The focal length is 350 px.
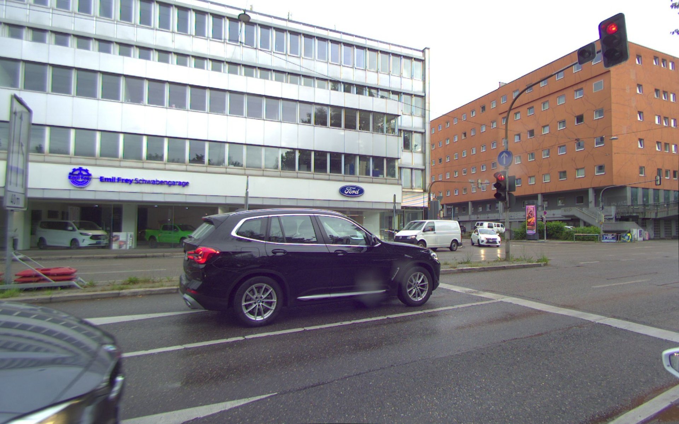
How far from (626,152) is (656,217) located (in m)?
11.4

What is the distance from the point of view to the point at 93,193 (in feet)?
68.8

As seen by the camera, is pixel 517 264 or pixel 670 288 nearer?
pixel 670 288

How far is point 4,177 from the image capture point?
6147mm

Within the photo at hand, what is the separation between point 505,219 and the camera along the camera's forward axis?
63.7 metres

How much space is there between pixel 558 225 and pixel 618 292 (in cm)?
4273

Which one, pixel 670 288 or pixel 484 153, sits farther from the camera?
pixel 484 153

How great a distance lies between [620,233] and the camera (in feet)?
132

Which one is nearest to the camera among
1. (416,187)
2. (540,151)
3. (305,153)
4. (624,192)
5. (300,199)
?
(300,199)

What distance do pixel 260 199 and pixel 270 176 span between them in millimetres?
1760

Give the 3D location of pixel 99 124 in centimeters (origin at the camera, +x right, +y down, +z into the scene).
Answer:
(-1478, -526, 2121)

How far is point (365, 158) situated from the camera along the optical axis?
28360 mm

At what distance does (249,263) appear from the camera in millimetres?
4827

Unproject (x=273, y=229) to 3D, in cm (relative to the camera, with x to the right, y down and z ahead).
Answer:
(-104, 21, 528)

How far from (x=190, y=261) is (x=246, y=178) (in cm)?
1727

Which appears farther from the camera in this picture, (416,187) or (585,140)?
(585,140)

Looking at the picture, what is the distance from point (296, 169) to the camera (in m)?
25.7

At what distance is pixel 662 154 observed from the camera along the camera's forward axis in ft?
177

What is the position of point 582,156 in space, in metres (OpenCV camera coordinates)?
(36.22, -8.38, 52.52)

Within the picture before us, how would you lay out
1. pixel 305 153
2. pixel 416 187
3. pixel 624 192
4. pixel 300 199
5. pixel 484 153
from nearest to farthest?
pixel 300 199 → pixel 305 153 → pixel 416 187 → pixel 624 192 → pixel 484 153

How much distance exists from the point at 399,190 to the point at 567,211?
36.6 metres

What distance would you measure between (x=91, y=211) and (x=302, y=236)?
36.4 m

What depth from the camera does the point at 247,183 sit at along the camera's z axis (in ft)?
79.8
